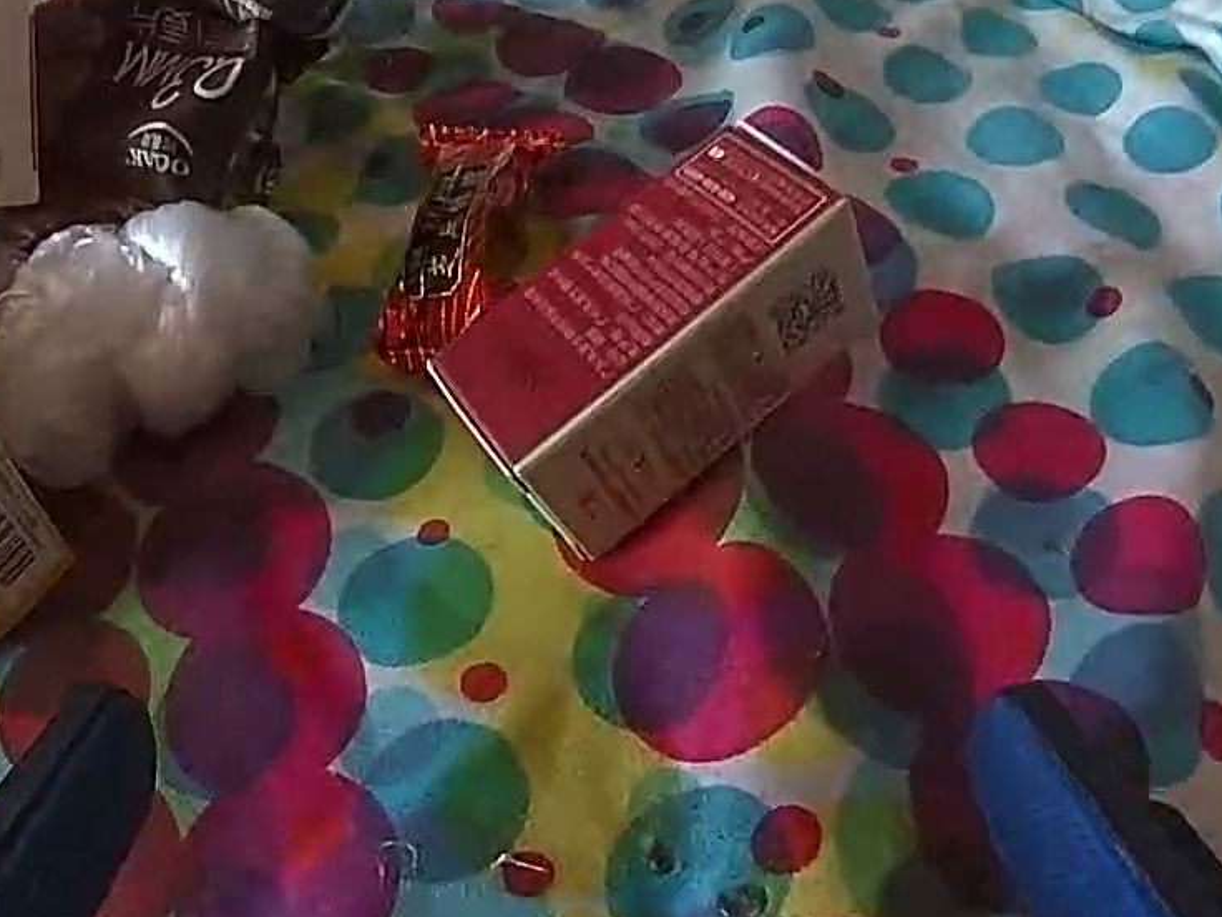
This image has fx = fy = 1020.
If the picture were rotated 90 degrees to the right, would the red candy wrapper sit above or below the crumpled white wad?
below
Turn this picture upside down. Is the crumpled white wad then on the right or left of the red candy wrapper?
right
